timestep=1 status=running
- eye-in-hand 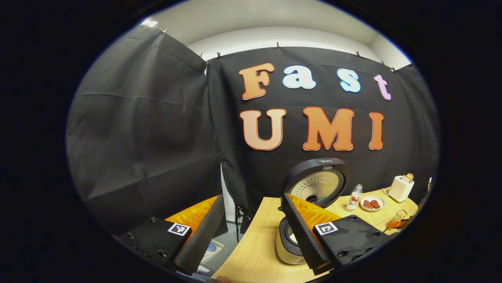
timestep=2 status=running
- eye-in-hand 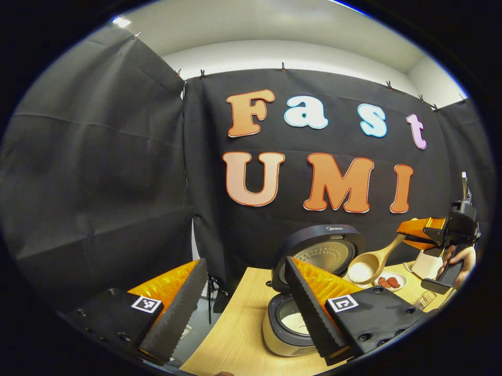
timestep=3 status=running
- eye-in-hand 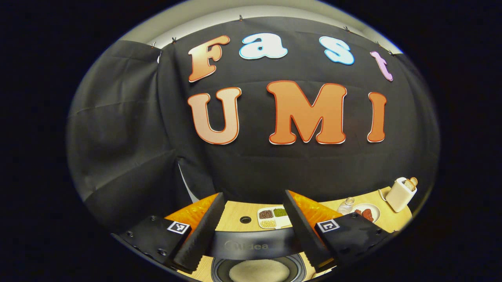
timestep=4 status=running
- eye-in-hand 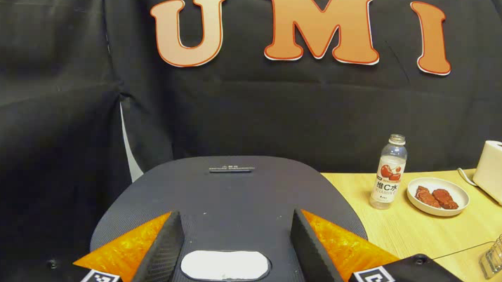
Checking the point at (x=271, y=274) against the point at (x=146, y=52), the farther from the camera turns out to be the point at (x=146, y=52).
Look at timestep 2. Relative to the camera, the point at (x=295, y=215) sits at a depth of 82.9 cm.
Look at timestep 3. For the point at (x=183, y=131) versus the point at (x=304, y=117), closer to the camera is the point at (x=304, y=117).
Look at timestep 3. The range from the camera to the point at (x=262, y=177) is 63.4 cm.
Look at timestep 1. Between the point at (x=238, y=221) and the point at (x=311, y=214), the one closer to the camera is the point at (x=311, y=214).
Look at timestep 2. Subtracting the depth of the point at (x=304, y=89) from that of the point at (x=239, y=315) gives -34.7 cm.
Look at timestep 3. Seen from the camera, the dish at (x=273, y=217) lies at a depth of 49.5 cm.
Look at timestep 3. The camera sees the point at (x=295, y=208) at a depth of 10.4 cm.
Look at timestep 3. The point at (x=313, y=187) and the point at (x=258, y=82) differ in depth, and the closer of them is the point at (x=258, y=82).
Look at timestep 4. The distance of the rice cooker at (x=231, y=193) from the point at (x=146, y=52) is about 84.3 cm.
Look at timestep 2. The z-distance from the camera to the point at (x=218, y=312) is 100.8 cm.
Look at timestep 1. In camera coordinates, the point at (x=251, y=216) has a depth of 110.8 cm.
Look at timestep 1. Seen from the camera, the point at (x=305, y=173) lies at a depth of 29.9 cm.
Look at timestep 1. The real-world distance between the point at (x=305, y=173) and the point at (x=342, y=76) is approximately 90.6 cm.
